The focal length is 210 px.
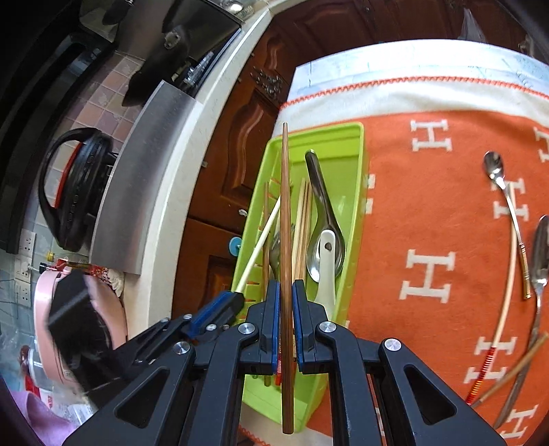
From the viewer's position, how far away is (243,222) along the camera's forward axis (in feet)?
1.36

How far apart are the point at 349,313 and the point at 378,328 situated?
33mm

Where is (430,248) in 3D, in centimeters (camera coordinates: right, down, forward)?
(13.0, 1.1, 15.4)

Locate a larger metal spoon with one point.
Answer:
[539, 268]

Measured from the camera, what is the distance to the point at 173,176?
0.28m

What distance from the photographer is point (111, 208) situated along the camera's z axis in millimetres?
233

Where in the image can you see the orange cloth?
(446, 206)

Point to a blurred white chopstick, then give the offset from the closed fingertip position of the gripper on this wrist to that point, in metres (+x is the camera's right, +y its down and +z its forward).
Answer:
[261, 240], offset (-0.024, -0.032, 0.087)

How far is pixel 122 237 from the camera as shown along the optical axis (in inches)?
9.83

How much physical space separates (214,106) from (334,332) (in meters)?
0.39

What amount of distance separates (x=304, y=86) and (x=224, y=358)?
0.40 meters

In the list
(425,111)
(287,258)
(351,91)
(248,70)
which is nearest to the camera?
(287,258)

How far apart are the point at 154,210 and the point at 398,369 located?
0.35 m

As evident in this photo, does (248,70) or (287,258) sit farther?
(248,70)

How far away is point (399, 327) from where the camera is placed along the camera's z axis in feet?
0.50

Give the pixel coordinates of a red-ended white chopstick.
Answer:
(504, 309)

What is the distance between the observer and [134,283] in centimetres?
29.0

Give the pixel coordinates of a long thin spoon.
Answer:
(504, 192)

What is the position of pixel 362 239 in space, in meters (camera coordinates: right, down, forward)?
(0.076, 0.004, 0.196)

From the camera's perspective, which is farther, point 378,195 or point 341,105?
point 341,105

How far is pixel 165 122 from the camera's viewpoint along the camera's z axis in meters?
0.30

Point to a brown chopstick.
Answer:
(515, 371)

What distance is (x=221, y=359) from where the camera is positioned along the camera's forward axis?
0.198 ft
